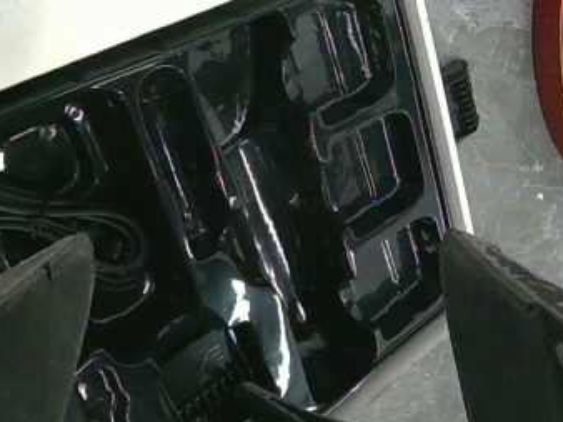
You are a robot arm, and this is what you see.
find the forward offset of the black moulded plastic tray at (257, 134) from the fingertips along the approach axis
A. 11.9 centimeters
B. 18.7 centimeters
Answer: A
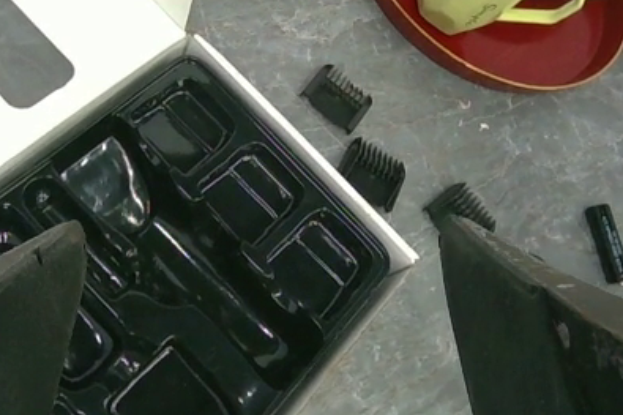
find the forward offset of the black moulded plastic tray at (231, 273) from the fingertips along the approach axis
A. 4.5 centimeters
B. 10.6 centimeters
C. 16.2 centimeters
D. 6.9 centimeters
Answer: B
